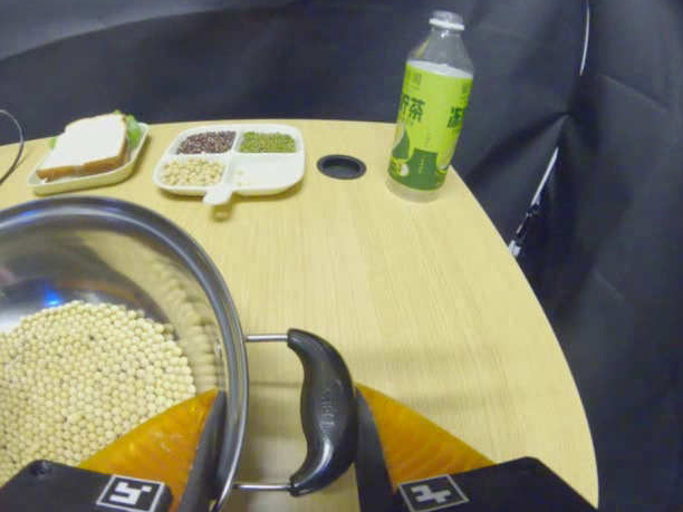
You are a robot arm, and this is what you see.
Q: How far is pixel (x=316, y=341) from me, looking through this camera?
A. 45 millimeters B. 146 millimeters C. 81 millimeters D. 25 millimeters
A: B
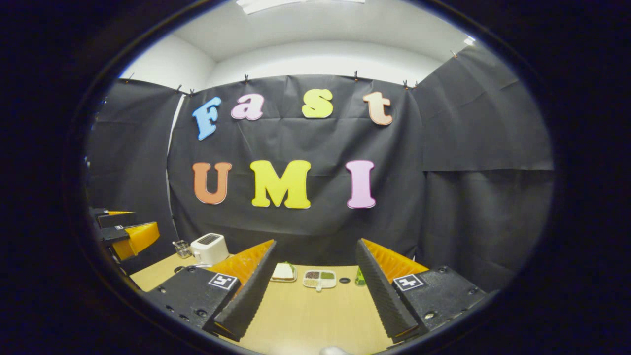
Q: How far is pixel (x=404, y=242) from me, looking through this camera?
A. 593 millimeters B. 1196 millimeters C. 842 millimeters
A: C
